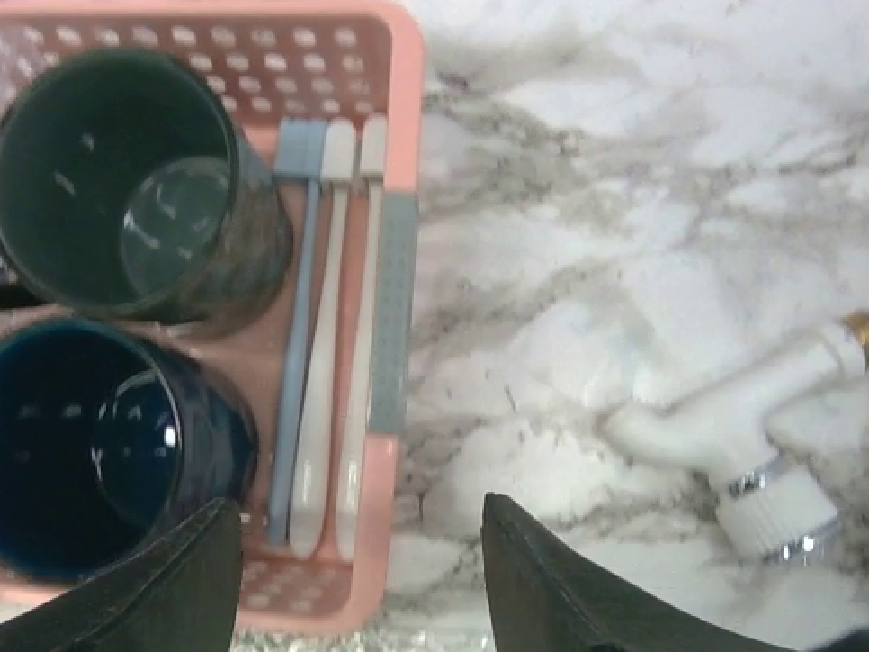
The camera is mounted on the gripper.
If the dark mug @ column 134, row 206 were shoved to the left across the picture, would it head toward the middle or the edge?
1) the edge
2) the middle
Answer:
1
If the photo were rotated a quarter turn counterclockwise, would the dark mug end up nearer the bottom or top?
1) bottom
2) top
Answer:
1
